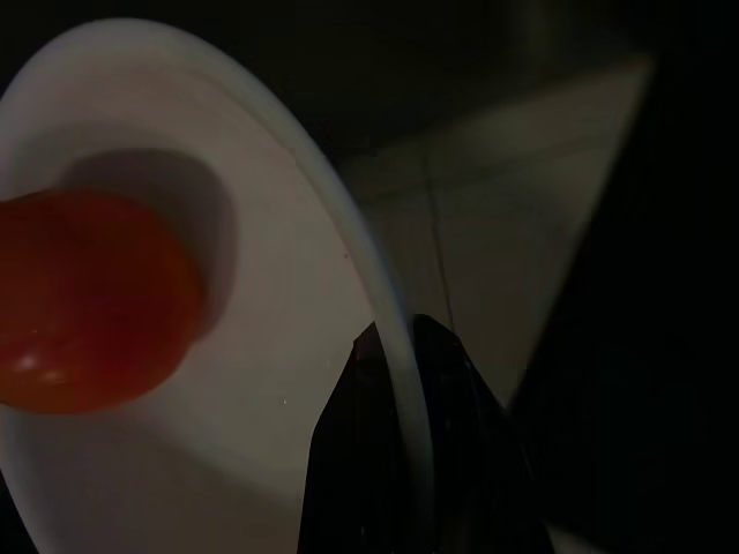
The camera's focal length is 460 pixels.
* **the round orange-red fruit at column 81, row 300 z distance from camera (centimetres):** 10.6
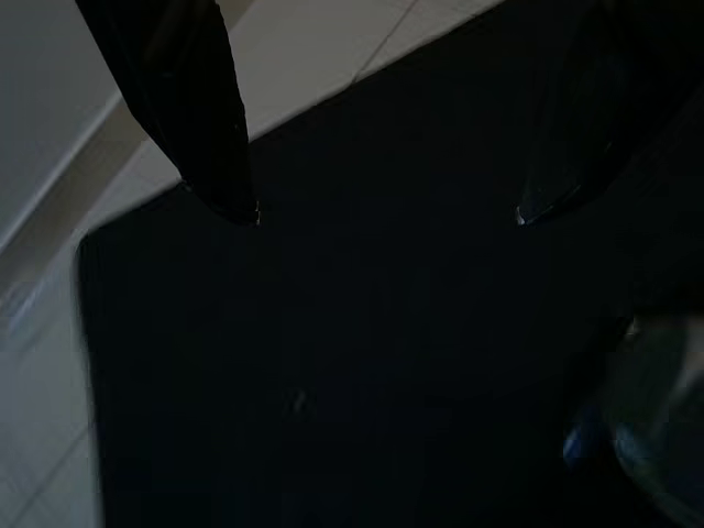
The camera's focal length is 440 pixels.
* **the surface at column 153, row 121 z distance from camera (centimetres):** 7.1
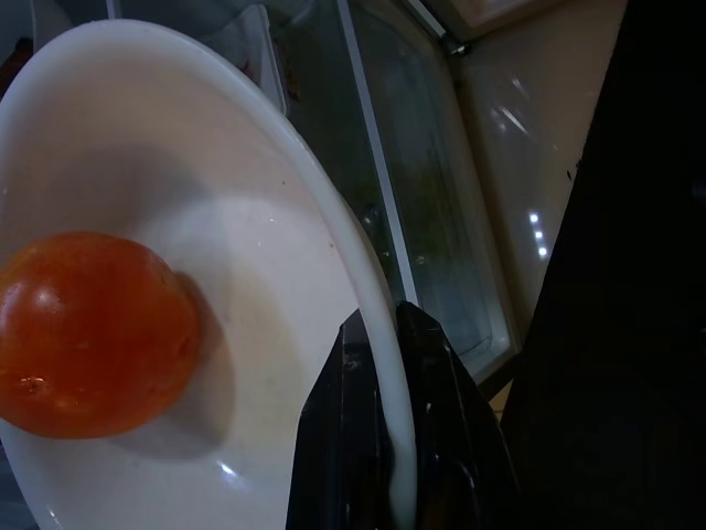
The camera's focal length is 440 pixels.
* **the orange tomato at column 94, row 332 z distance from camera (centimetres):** 11.5
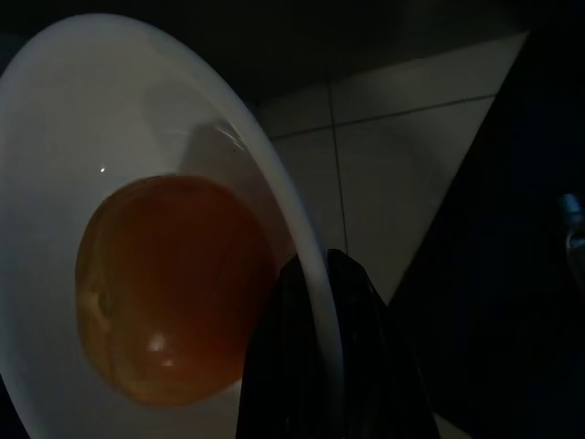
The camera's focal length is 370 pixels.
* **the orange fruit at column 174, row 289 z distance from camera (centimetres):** 8.9
